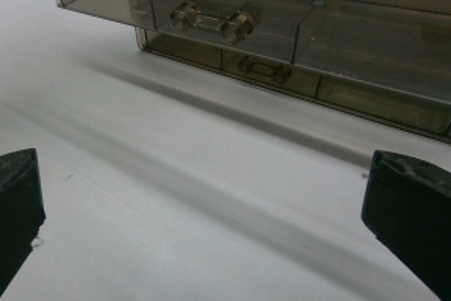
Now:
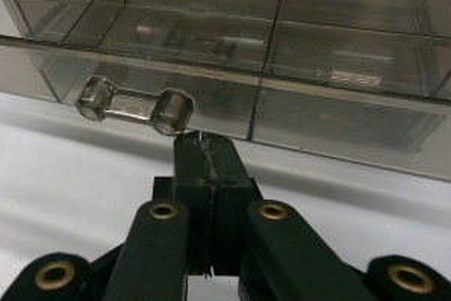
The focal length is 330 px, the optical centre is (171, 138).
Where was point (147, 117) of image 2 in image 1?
[218, 28]
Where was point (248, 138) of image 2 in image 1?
[292, 62]
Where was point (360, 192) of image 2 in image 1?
hidden
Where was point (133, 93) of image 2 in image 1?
[211, 15]
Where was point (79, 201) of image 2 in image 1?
[146, 130]
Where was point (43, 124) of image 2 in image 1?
[130, 77]
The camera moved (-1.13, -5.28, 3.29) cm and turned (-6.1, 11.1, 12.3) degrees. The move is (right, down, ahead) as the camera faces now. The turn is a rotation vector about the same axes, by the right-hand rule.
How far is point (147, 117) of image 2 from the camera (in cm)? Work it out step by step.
Same point in image 1: (218, 28)
Lens distortion: small
Without the rotation = (218, 28) rotated by (6.1, -11.1, -12.3) degrees = (125, -13)
Parallax in y = -13 - 117 = -130 px
Pixels from centre = -13 - 138 = -151 px
Depth = (focal length · move down - pixels from centre · move ahead) / parallax = (330 · (-5.28) - (-151) · 3.29) / (-130) = (-1742.4 - (-496.79)) / (-130) = -1245.61 / (-130) = 9.6 cm
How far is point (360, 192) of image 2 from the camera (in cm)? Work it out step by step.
Same point in image 1: hidden, so can't triangulate
Depth by eye ≈ 16.3 cm
